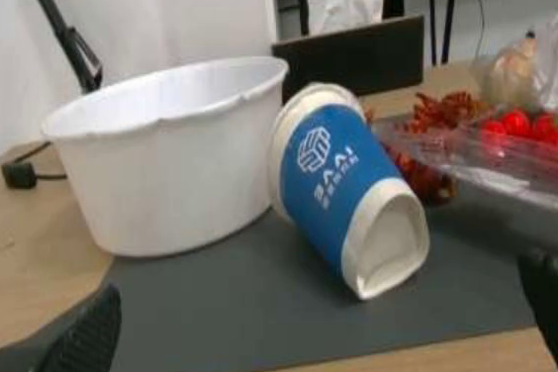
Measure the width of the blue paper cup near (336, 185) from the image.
Best guess: 7.9 cm.
